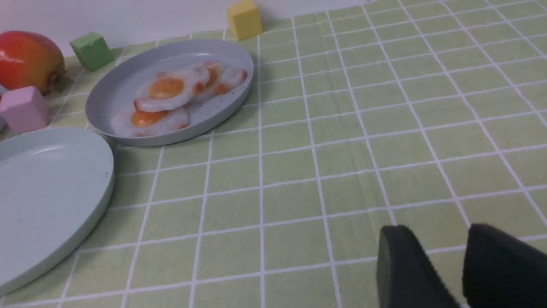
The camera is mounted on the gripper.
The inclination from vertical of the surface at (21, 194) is 88°.
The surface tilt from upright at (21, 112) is 2°.
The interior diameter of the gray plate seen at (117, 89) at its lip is 17.5 cm.
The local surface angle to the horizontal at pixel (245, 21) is 90°.
